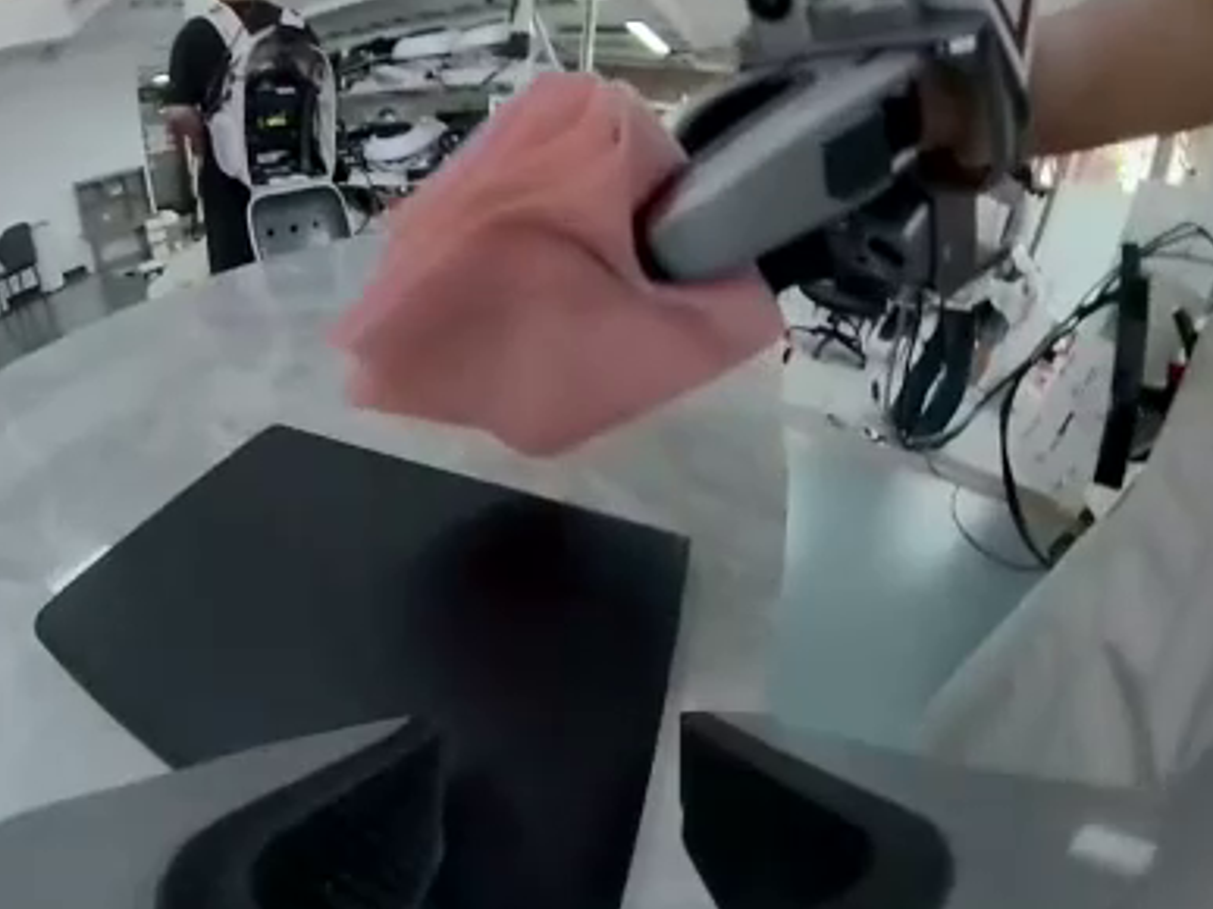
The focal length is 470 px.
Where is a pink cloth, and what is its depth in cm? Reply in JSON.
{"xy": [512, 318], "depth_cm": 12.0}
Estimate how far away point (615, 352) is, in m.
0.129
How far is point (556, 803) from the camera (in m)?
0.117
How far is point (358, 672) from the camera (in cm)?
14.2
